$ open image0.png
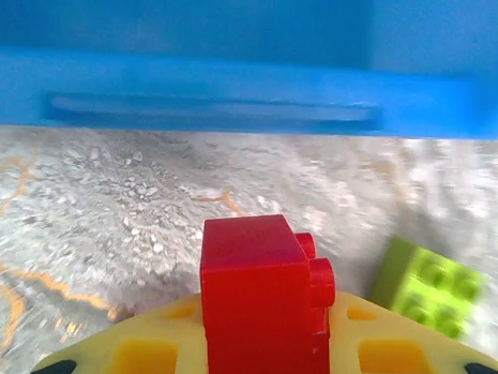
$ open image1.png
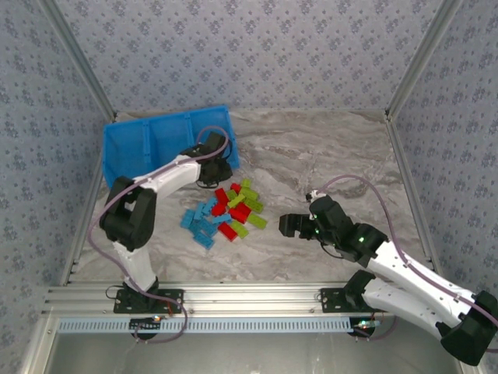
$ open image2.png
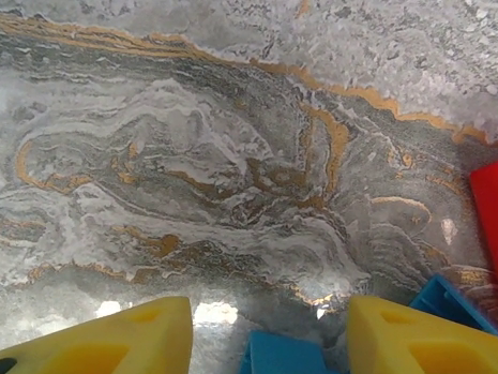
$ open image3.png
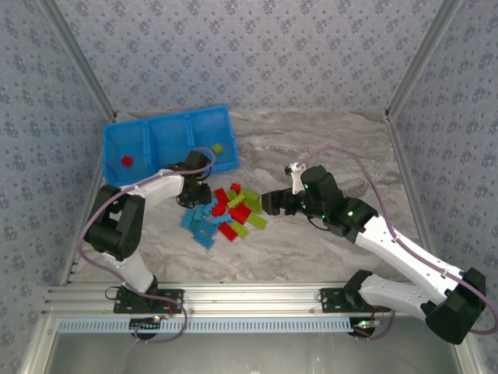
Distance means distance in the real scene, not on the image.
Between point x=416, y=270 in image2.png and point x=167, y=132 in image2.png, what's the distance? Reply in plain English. Between point x=416, y=270 in image2.png and point x=167, y=132 in image2.png, the distance is 7.4 centimeters.
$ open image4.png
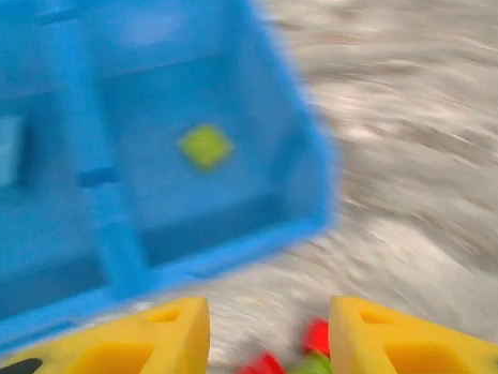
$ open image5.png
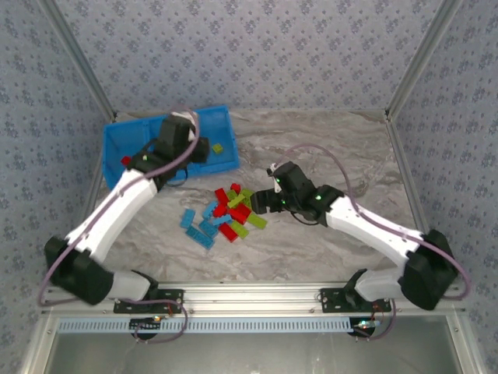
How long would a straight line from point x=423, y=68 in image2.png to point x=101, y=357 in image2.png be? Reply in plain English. Going straight from point x=423, y=68 in image2.png to point x=101, y=357 in image2.png covers 9.1 centimeters.
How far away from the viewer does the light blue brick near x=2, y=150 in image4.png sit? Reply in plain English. The light blue brick near x=2, y=150 in image4.png is at a depth of 34.0 centimeters.
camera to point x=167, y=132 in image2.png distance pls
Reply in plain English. The distance from the camera to point x=167, y=132 in image2.png is 9.9 centimeters.
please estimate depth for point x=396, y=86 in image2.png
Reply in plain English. The camera is separated from point x=396, y=86 in image2.png by 9.8 centimeters.
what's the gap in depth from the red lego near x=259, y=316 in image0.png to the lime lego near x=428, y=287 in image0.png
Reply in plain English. The lime lego near x=428, y=287 in image0.png sits deeper in the scene than the red lego near x=259, y=316 in image0.png, by 8.6 centimeters.
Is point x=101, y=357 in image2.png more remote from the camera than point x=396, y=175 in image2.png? no
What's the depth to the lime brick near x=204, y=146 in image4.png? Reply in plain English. Relative to the camera, the lime brick near x=204, y=146 in image4.png sits at a depth of 37.7 centimeters.
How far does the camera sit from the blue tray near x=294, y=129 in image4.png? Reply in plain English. The camera's distance to the blue tray near x=294, y=129 in image4.png comes out to 31.2 centimeters.
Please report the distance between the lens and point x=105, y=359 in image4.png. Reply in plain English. From where the picture was taken, point x=105, y=359 in image4.png is about 7.4 centimeters away.
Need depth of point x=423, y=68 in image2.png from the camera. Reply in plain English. The distance between the lens and point x=423, y=68 in image2.png is 9.7 centimeters.
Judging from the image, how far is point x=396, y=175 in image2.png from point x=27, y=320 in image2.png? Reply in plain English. Measured in 3D, the distance from point x=396, y=175 in image2.png to point x=27, y=320 in image2.png is 10.1 centimeters.
